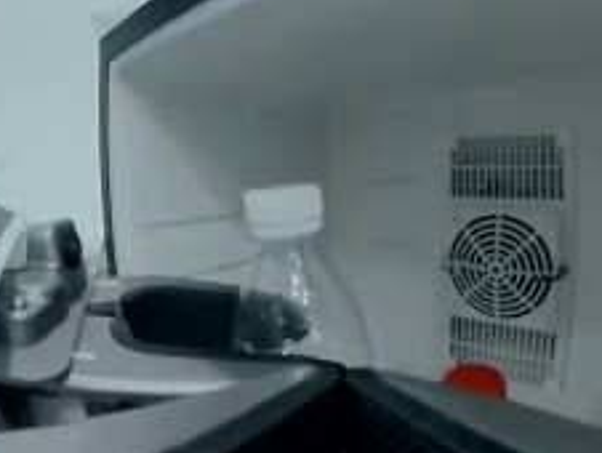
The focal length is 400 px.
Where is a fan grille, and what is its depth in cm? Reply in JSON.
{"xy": [502, 270], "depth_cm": 28.4}
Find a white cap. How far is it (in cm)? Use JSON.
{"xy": [278, 211], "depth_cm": 15.8}
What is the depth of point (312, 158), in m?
0.382
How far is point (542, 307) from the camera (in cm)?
27.2
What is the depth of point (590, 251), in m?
0.254
